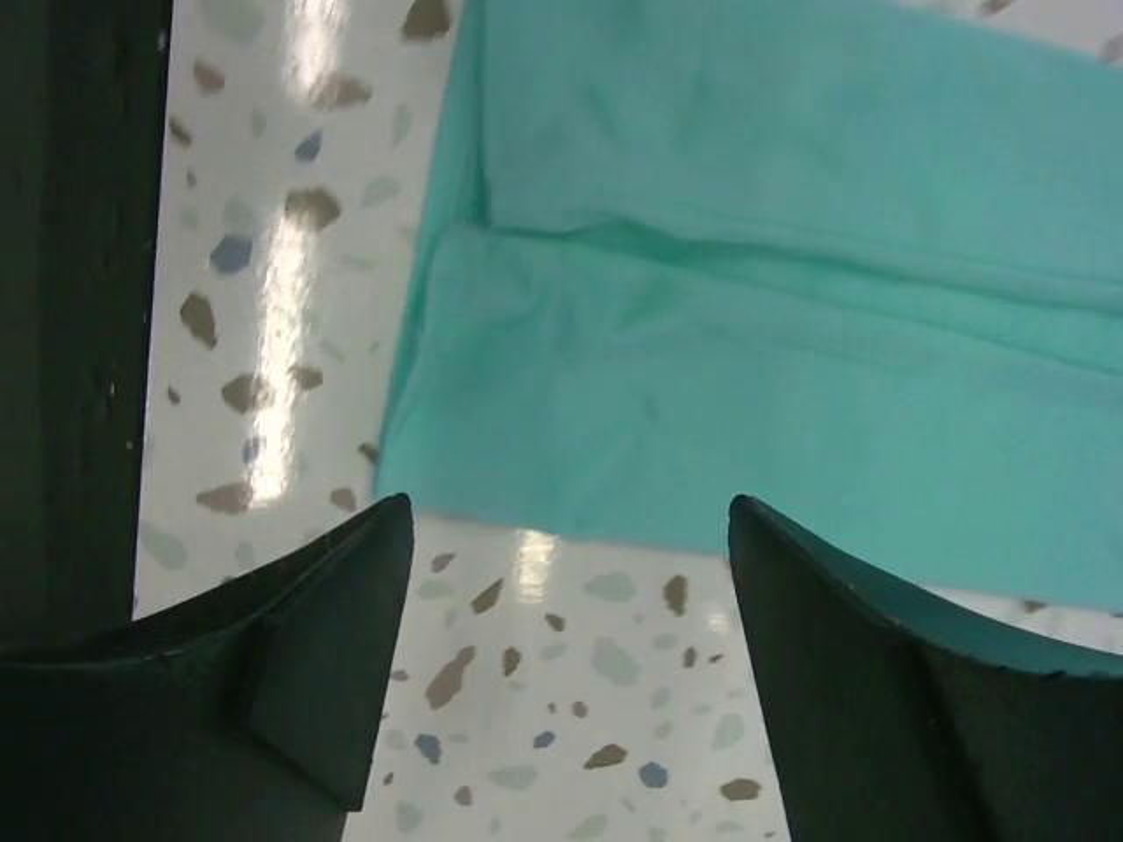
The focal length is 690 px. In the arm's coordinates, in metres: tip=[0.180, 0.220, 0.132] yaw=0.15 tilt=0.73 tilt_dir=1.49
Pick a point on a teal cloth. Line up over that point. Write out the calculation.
Teal cloth: at (785, 253)
Spot straight below the gripper: (507, 422)
Gap right in the picture ≈ 0.111 m
Gap up in the picture ≈ 0.066 m
Picture right, in the arm's axes = (cos(yaw), sin(yaw)) = (cos(0.15), sin(0.15)) = (0.989, 0.149)
Picture up, in the arm's axes = (-sin(yaw), cos(yaw)) = (-0.149, 0.989)
Move = gap right * picture right + gap up * picture up = 0.111 * (0.989, 0.149) + 0.066 * (-0.149, 0.989) = (0.100, 0.082) m
New position = tip + move = (0.180, 0.220) + (0.100, 0.082) = (0.280, 0.302) m
Distance to move = sqrt(0.100^2 + 0.082^2) = 0.129 m
Lined up to begin with (within 0.02 m)? 0.129 >= 0.02, so no
